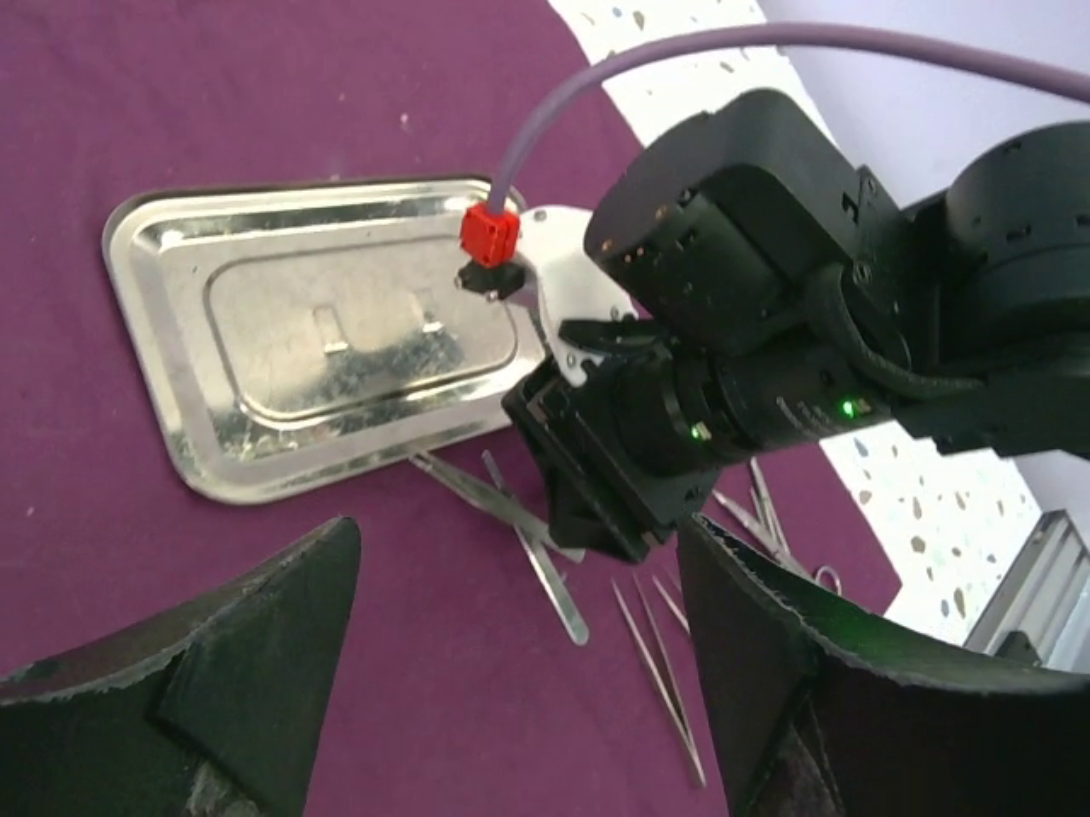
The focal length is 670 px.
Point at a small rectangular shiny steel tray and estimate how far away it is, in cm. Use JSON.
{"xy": [312, 348], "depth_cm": 35.3}
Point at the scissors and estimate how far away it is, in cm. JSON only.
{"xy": [762, 526], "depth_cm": 47.7}
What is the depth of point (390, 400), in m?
0.37
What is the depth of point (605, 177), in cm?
51.1
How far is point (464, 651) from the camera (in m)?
0.34
